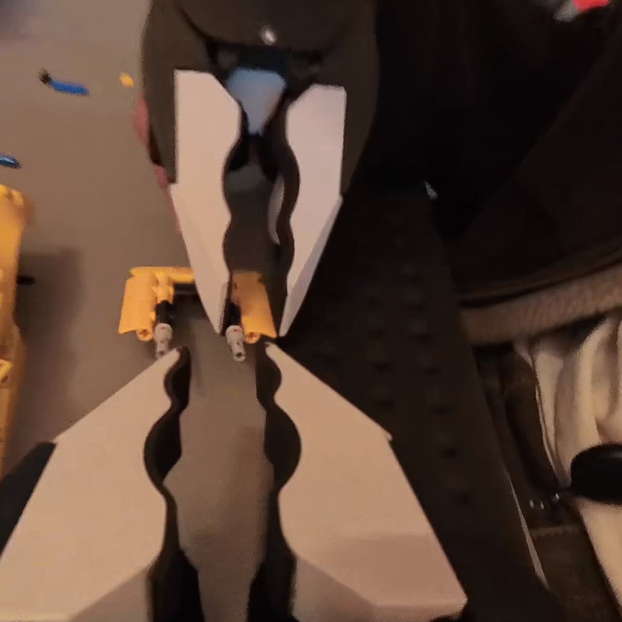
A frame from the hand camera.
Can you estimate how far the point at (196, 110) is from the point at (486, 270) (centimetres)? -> Approx. 24.5 centimetres
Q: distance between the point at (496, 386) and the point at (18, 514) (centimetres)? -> Approx. 34.4 centimetres
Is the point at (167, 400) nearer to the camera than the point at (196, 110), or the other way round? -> The point at (167, 400)
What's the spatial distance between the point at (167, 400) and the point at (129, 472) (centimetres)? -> Approx. 2.4 centimetres
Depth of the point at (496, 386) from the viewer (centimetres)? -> Approx. 36.0 centimetres
